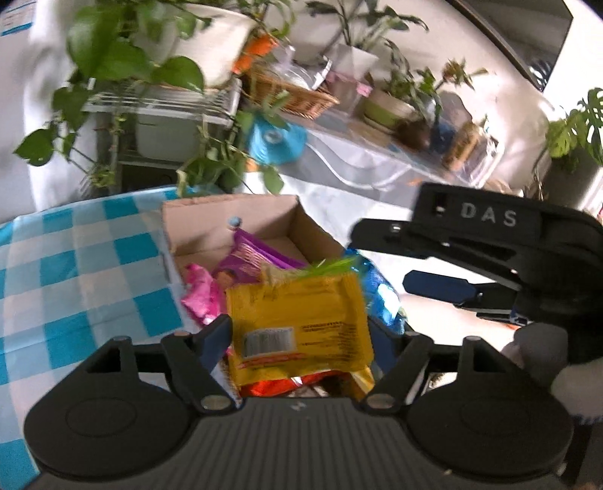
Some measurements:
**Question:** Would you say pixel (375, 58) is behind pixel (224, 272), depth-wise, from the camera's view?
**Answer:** Yes

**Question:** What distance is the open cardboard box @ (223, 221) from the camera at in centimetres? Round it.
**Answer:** 33 cm

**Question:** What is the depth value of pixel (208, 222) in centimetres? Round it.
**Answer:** 31 cm

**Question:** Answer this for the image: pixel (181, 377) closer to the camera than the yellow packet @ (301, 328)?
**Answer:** Yes

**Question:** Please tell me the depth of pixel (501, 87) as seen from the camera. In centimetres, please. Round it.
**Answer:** 71 cm

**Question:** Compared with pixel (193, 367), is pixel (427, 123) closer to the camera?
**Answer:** No

